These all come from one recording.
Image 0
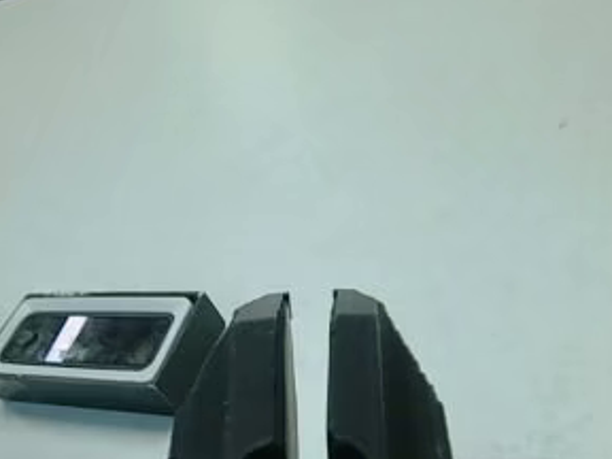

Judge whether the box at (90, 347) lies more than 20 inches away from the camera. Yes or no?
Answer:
No.
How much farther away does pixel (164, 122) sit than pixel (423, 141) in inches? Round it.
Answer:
About 5 inches.
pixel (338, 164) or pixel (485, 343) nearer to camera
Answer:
Pixel (485, 343).
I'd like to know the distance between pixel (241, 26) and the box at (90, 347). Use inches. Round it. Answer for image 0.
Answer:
About 13 inches.
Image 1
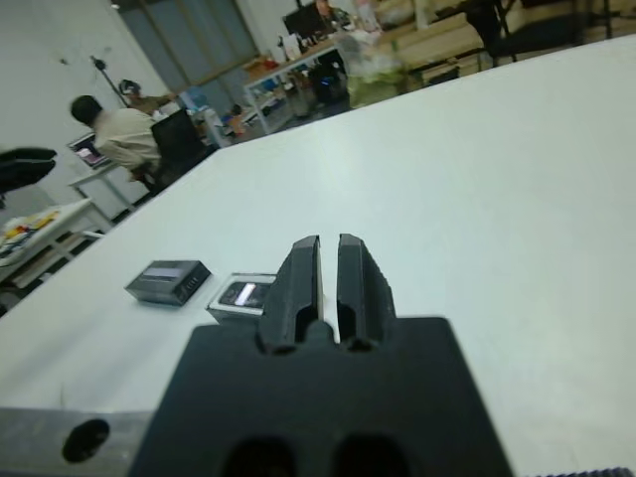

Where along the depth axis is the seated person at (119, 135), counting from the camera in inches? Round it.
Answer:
About 73 inches.
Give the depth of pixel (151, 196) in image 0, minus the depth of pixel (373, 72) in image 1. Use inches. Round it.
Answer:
-63 inches.
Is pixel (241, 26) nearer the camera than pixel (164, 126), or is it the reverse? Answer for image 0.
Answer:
Pixel (164, 126).
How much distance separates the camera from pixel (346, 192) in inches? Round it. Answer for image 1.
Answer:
About 16 inches.
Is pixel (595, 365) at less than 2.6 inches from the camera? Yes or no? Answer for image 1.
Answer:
No.
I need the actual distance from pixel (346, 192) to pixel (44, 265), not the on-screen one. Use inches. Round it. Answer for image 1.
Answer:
About 103 inches.
